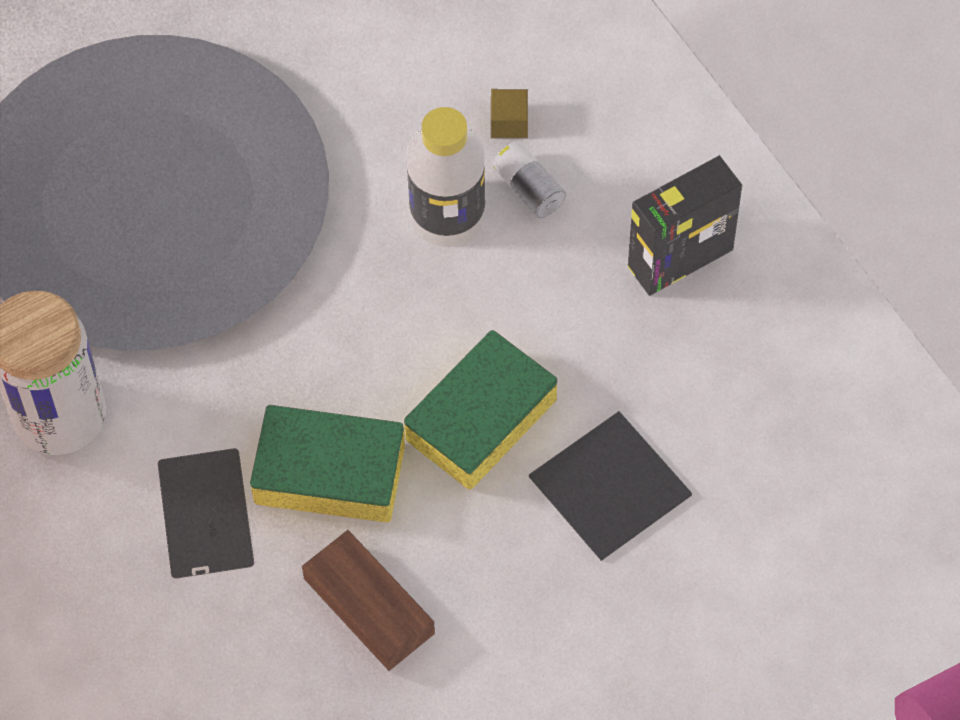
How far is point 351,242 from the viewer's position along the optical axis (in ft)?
6.320

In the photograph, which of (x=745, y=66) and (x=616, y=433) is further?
(x=745, y=66)

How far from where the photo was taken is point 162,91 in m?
1.975

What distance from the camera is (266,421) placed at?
1828 millimetres

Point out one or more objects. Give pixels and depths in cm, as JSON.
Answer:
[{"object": "tile", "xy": [610, 485], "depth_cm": 183.5}, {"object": "block", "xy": [368, 600], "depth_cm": 177.9}]

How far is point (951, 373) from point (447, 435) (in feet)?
3.163

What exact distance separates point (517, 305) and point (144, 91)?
31.0 centimetres

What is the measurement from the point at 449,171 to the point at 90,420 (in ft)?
0.935

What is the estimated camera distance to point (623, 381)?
6.152 feet

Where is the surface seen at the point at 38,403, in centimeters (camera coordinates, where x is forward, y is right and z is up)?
(178.1, -27.9, -2.7)

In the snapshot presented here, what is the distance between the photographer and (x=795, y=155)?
2780 millimetres

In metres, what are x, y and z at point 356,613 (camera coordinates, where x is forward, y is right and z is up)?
(1.775, -0.078, -0.160)

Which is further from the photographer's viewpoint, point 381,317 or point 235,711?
point 381,317

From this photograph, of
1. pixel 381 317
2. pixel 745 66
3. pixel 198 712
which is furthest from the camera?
pixel 745 66

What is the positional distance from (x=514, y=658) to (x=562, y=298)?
0.860 feet

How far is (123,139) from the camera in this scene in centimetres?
196.2

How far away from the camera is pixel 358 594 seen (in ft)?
5.842

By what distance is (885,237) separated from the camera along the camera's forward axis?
8.975ft
